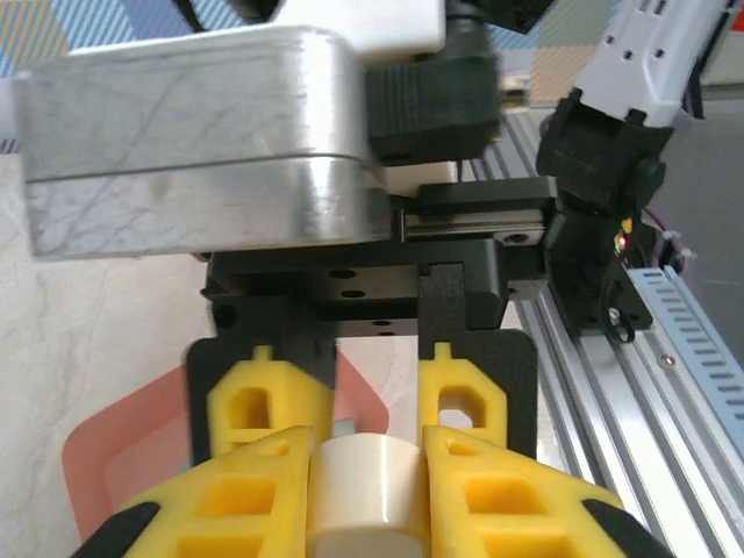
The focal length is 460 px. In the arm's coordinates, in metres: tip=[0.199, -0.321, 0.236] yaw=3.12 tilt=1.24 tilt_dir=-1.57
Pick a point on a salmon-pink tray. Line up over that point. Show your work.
Salmon-pink tray: pixel (111, 464)
Spot straight below the gripper: (369, 453)
Error right in the picture ≈ -0.192 m
Error up in the picture ≈ 0.093 m (as if seen from straight overhead; perspective puts the point's pixel below the landing spot)
Picture right, in the arm's axes = (cos(yaw), sin(yaw)) = (cos(3.12), sin(3.12)) = (-1.000, 0.022)
Picture up, in the arm's axes = (-sin(yaw), cos(yaw)) = (-0.022, -1.000)
Move = error right * picture right + error up * picture up = -0.192 * (-1.000, 0.022) + 0.093 * (-0.022, -1.000) = (0.190, -0.097) m
Target = tip + move = (0.199, -0.321) + (0.190, -0.097) = (0.389, -0.418) m
Distance to move = sqrt(0.190^2 + (-0.097)^2) = 0.213 m
Lined up before the move (within 0.02 m)? 0.213 >= 0.02, so no
